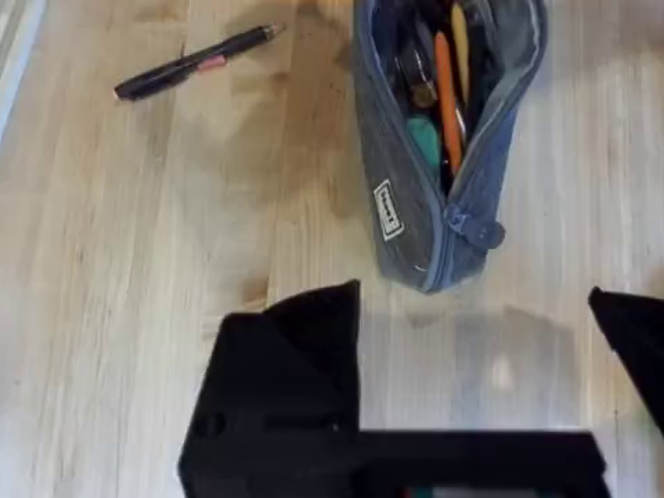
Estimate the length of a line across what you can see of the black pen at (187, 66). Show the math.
Actual size ~ 13.8 cm
Opposite edges: (118, 96), (276, 29)
Apparent size = sqrt((276 - 118)**2 + (96 - 29)**2) = 172 px
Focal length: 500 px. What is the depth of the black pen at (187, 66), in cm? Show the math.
Distance from the camera = focal length * actual size / apparent size = 500 * 13.8 / 172 = 40.1 cm
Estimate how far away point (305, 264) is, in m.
0.376
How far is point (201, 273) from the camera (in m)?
0.379
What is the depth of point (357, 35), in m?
0.322
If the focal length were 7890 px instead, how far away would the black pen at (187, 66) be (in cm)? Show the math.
Distance from the camera = focal length * actual size / apparent size = 7890 * 13.8 / 172 = 633.0 cm
